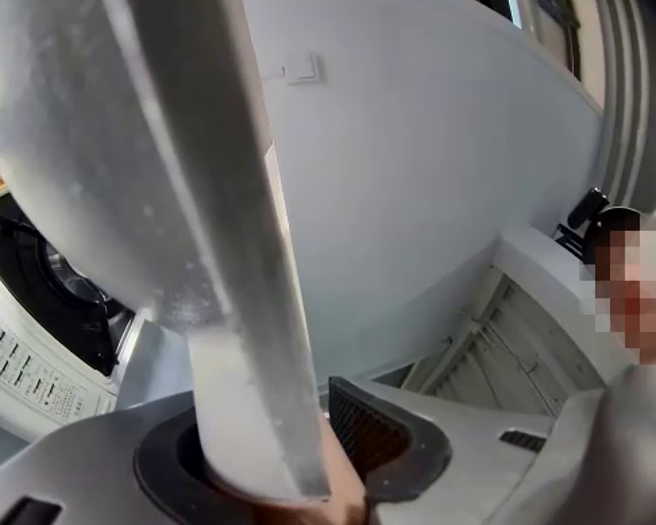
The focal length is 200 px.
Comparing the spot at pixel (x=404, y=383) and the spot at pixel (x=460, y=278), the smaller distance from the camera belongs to the spot at pixel (x=460, y=278).
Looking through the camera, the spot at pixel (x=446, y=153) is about 73 centimetres away.
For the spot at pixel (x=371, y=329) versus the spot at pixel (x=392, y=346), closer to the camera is the spot at pixel (x=371, y=329).
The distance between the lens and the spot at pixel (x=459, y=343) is 156 centimetres.
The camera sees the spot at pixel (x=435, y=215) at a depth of 87 centimetres.
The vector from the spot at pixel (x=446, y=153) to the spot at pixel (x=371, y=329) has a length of 96 centimetres.
